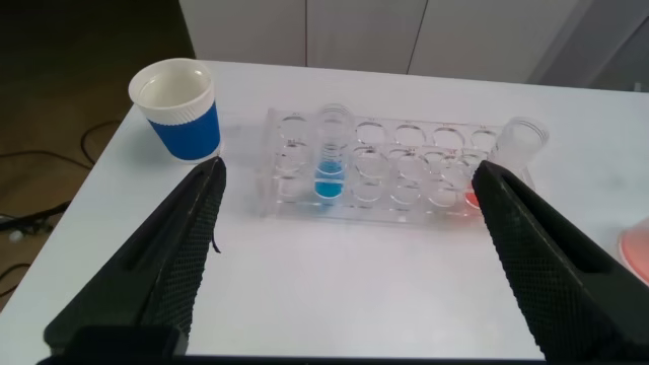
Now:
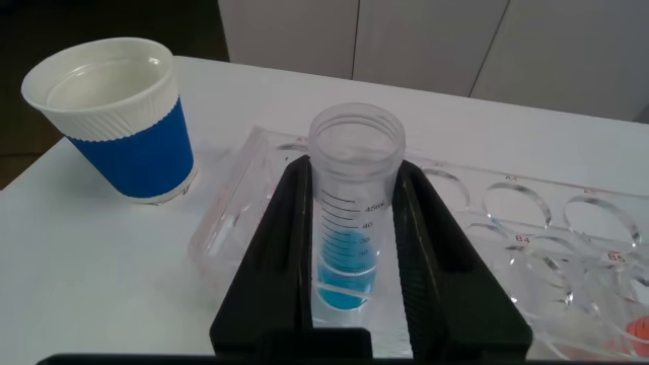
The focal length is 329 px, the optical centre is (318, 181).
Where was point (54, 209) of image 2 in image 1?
[133, 173]
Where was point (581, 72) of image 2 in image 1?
[488, 38]
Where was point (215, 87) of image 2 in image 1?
[214, 81]
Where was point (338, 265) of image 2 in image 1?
[322, 171]
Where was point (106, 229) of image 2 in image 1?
[174, 181]
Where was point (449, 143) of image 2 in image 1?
[378, 106]
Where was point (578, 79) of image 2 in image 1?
[486, 43]
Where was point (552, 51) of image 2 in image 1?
[465, 21]
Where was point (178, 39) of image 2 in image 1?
[121, 22]
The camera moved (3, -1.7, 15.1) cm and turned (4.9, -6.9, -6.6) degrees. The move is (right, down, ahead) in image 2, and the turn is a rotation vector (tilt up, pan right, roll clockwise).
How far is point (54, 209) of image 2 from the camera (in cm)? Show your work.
Same point in image 1: (133, 173)
Lens distortion: small
Corrected for the turn = (133, 173) rotated by (-4.9, 6.9, 6.6) degrees = (183, 183)
Disparity in x = 183 - 54 = 129 px
Pixels from centre = 183 - 318 = -135 px
Depth = (focal length * move right - pixels from centre * move ahead) / disparity = (329 * 3 - (-135) * 15.1) / 129 = (987 - (-2038.5)) / 129 = 3025.5 / 129 = 23.5 cm
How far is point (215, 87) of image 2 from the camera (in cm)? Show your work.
Same point in image 1: (214, 81)
Lens distortion: small
Corrected for the turn = (214, 81) rotated by (-4.9, 6.9, 6.6) degrees = (268, 105)
Disparity in x = 268 - 215 = 53 px
Pixels from centre = 268 - 318 = -50 px
Depth = (focal length * move right - pixels from centre * move ahead) / disparity = (329 * 3 - (-50) * 15.1) / 53 = (987 - (-755)) / 53 = 1742 / 53 = 32.9 cm
